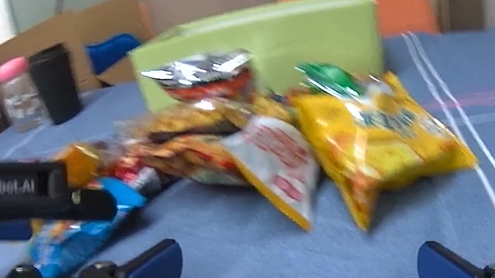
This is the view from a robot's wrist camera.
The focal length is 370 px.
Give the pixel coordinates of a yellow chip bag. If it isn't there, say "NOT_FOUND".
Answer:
column 384, row 137
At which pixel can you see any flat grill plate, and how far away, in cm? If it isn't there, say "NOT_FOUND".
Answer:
NOT_FOUND
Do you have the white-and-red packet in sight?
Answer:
Yes.
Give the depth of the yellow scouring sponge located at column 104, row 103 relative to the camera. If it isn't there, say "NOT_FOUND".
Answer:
NOT_FOUND
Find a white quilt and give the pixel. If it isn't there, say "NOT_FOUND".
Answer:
NOT_FOUND
